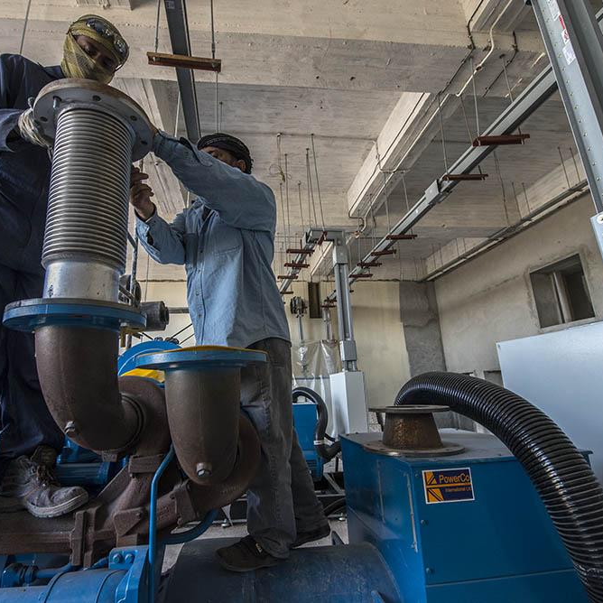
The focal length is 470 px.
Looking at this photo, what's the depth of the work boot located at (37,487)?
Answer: Estimated at 59.8 inches.
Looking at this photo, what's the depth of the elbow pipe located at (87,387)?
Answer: Estimated at 47.0 inches.
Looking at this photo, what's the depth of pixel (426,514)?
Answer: Estimated at 58.0 inches.
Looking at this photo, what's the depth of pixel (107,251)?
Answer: Estimated at 49.4 inches.
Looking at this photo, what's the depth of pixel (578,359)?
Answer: Estimated at 70.5 inches.
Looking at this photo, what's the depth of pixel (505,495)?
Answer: Estimated at 60.3 inches.
